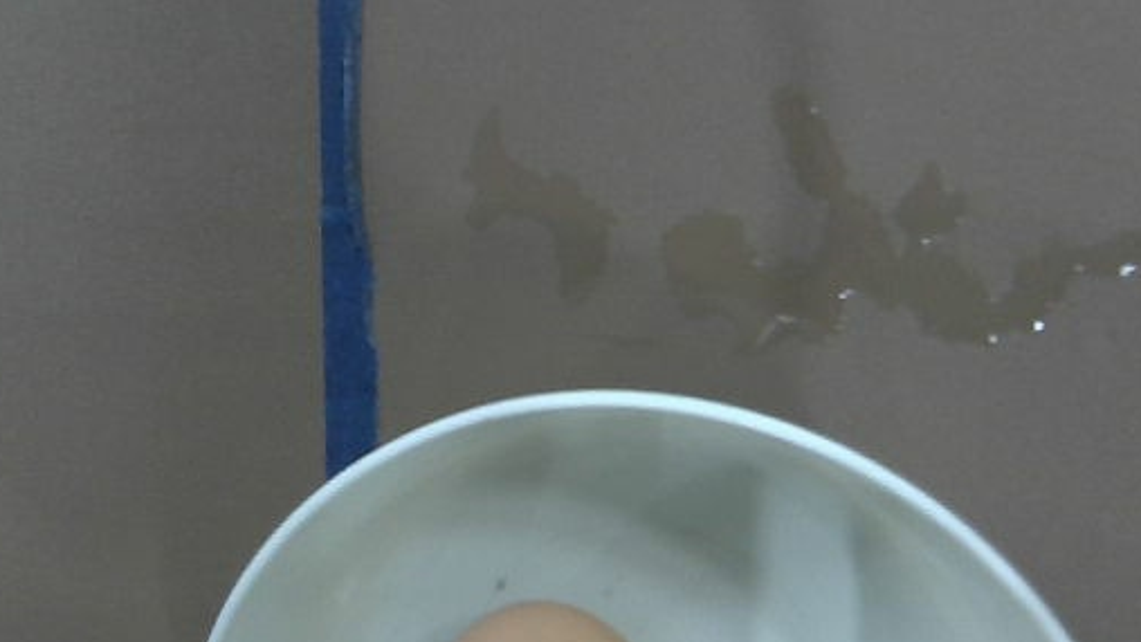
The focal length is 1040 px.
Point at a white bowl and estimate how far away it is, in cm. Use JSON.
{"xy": [816, 613], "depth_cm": 16.6}
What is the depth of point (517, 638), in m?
0.160
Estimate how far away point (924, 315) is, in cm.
16.4
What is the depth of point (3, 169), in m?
0.200
